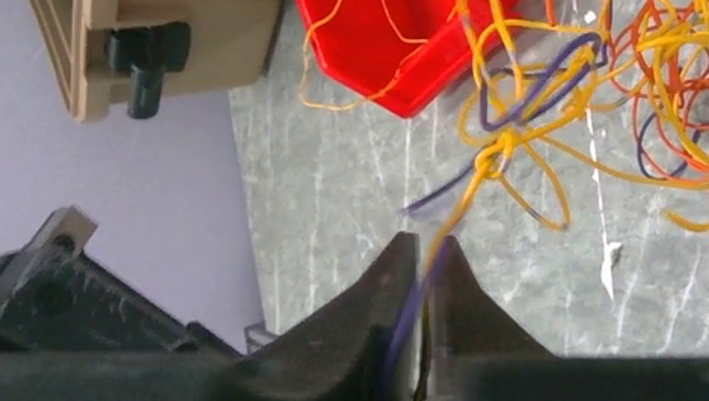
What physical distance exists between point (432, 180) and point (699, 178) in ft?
0.683

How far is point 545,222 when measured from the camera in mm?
379

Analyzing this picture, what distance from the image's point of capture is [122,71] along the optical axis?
54.8 cm

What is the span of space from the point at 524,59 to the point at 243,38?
31.9cm

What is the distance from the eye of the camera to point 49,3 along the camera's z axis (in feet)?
2.186

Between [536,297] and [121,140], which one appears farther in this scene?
[121,140]

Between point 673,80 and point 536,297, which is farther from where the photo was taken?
point 536,297

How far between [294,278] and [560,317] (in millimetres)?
363

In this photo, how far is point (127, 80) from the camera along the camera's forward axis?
55.5 cm

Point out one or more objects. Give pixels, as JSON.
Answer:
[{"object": "knot", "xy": [494, 157]}]

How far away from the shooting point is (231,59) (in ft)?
2.042

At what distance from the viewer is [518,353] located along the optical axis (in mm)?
75

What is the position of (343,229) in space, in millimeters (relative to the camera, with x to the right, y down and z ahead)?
(-8, 25, 593)

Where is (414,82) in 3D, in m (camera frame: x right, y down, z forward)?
(0.037, -0.073, 0.398)

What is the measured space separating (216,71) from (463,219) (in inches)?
11.85

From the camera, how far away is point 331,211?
1.988 ft

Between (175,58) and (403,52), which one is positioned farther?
(175,58)

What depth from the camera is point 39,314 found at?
152mm
